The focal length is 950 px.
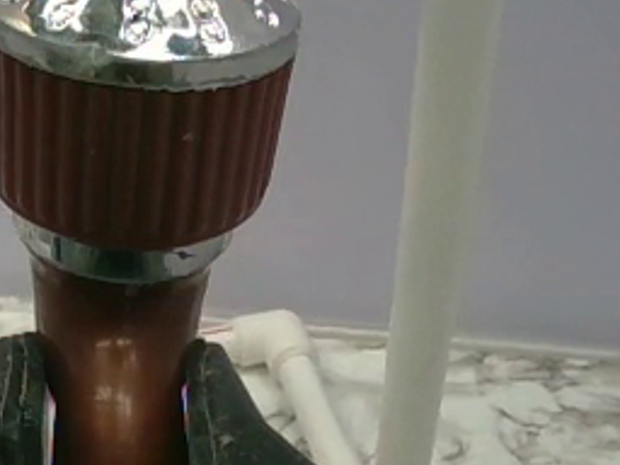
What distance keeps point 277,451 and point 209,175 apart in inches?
1.22

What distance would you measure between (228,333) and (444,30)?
0.357m

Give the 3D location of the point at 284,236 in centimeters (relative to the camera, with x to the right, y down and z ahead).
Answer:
(-1.9, 0.3, 65.4)

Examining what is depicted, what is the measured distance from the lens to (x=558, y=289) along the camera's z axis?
2.198ft

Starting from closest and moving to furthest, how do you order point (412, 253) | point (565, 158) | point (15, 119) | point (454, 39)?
point (15, 119), point (454, 39), point (412, 253), point (565, 158)

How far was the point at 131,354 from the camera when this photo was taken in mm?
118

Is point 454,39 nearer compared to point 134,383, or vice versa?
point 134,383

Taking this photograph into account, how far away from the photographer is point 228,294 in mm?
683

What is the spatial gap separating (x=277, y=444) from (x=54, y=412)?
0.037 meters

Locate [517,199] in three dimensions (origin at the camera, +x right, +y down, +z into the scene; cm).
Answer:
(13.0, -2.1, 63.4)

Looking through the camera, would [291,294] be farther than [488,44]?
Yes

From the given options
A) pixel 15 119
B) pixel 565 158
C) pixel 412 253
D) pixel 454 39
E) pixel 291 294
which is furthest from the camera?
pixel 291 294

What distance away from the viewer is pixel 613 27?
568 millimetres

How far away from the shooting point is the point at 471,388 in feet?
2.104

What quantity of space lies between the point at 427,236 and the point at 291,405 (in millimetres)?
271

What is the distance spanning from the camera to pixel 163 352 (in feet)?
0.395

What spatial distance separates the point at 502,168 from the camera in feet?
2.039

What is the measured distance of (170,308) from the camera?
0.119m

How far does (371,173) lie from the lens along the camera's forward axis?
62.4 cm

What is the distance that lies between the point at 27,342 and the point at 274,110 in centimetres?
5.3

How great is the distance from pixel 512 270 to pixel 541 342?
0.198 feet

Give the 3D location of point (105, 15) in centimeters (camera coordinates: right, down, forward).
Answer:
(-2.1, -2.2, 9.7)

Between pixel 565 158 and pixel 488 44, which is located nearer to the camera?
pixel 488 44
